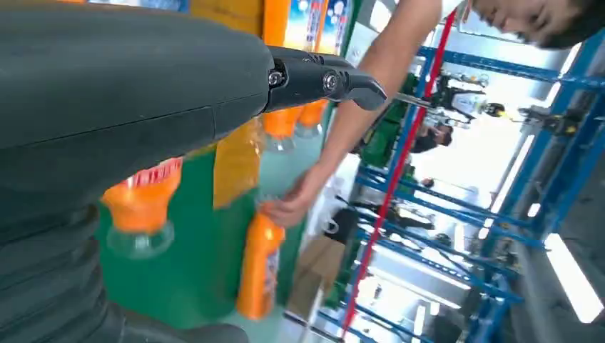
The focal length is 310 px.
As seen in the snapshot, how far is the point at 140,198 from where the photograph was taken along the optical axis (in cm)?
25.7

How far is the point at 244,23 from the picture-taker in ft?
1.254

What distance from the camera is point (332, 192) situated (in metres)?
0.981
